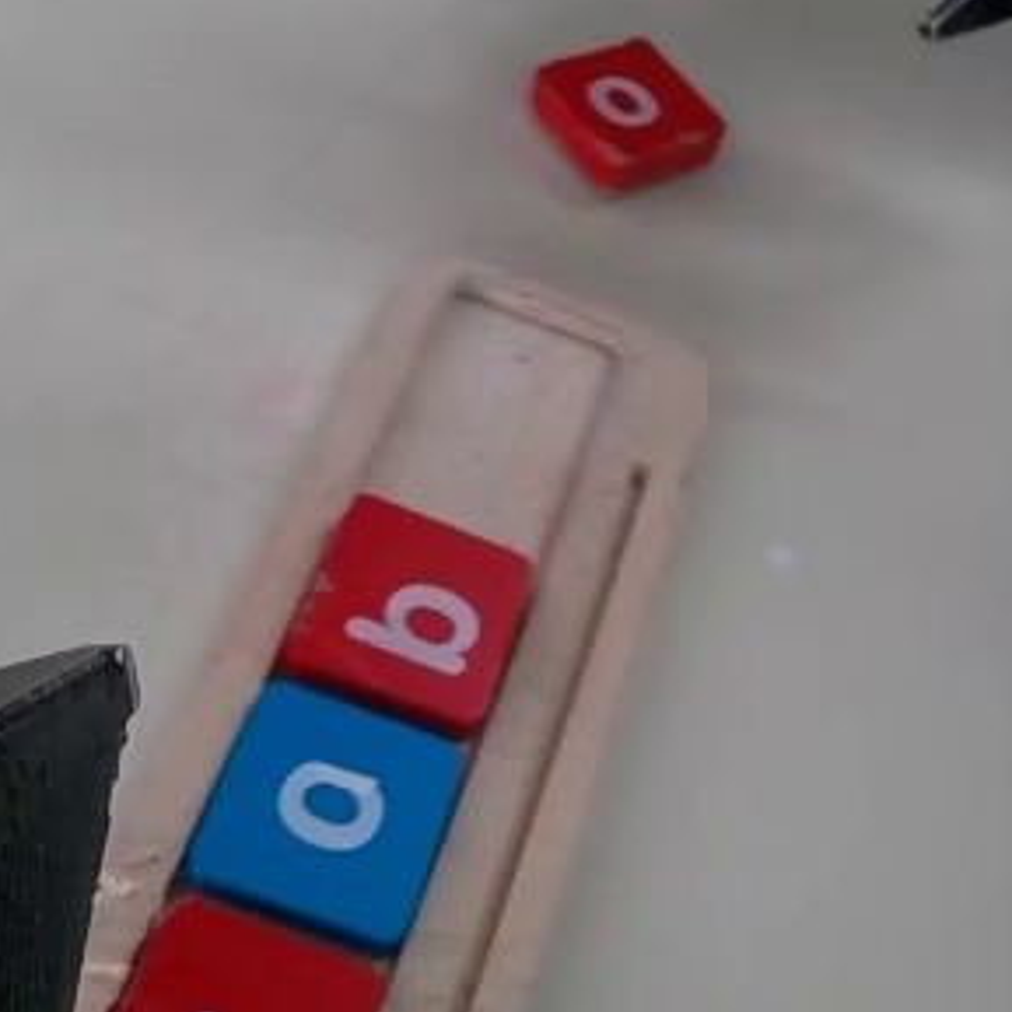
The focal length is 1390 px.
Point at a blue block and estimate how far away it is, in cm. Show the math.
Pixel: (330, 803)
Opposite edges: (223, 776), (437, 854)
Size in pixels = √((437 − 223)² + (854 − 776)²) = 228 px
True size ≈ 3.1 cm
Distance = focal length × true size / size in pixels = 1390 × 3.1 / 228 = 18.9 cm
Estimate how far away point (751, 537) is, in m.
0.239
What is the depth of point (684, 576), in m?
0.233
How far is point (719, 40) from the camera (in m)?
0.302
